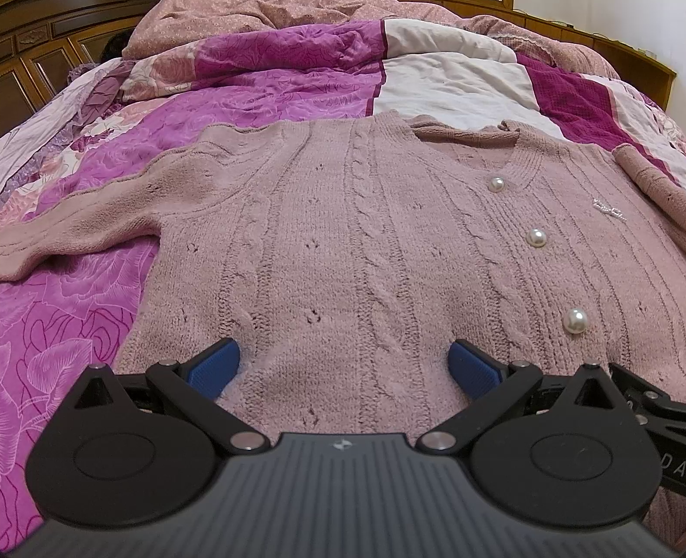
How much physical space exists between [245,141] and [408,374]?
0.913ft

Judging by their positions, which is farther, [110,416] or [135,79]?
[135,79]

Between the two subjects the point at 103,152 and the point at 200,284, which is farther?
the point at 103,152

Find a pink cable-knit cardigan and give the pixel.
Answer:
(344, 239)

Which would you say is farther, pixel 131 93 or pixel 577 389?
pixel 131 93

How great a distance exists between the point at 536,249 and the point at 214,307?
186 mm

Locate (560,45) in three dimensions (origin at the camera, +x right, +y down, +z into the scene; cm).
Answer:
(54.9, -57.9, 51.2)

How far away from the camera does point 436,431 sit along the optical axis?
0.063 meters

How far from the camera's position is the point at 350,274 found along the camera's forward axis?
6.51 inches

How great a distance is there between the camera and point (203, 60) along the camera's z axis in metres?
0.509

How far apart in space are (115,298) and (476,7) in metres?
2.545

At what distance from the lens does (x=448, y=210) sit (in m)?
0.207

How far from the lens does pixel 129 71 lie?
0.542 metres

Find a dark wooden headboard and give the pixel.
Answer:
[37,48]

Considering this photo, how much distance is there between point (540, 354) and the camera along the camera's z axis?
125 millimetres

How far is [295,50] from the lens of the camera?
49.8cm

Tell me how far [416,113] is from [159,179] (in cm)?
30.3

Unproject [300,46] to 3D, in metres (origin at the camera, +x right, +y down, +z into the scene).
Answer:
(-0.081, -0.436, 0.494)

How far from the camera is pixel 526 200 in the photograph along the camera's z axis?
0.211m
